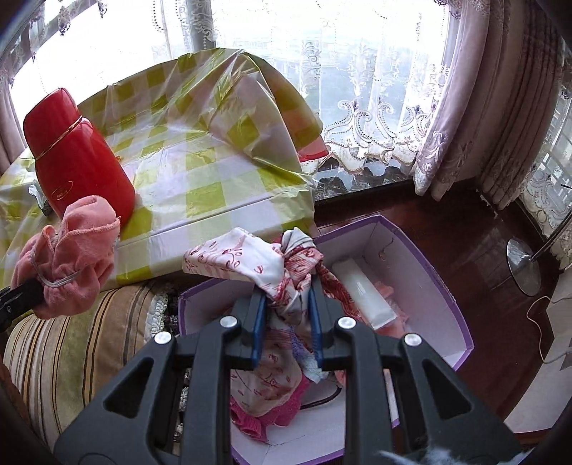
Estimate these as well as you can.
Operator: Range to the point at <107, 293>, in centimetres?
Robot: It's roughly 19.3 cm from the lens.
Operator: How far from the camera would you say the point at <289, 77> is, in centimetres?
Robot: Estimated at 65.4 cm.
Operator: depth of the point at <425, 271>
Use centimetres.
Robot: It's roughly 25.3 cm from the lens.
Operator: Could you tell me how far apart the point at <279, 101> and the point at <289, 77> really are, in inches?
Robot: Estimated: 14.3 in.
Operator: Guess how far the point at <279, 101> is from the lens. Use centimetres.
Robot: 40.4 cm or so.
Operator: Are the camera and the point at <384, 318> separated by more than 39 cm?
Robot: nope
